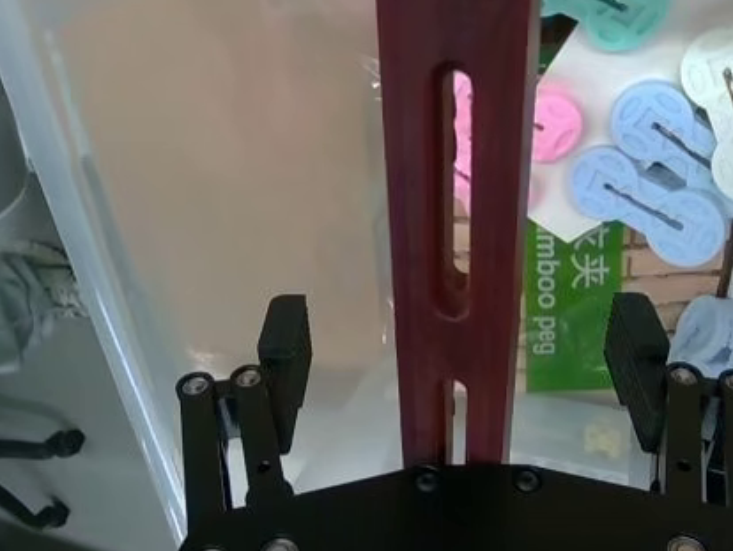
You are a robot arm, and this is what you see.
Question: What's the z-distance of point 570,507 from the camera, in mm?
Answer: 117 mm.

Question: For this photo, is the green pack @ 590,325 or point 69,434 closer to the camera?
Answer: The green pack @ 590,325.

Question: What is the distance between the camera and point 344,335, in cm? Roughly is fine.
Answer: 37 cm.

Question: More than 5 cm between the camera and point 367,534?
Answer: Yes.

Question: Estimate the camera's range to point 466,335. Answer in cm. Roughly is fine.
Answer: 12 cm.

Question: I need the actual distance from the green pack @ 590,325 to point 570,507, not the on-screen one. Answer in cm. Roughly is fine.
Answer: 16 cm.

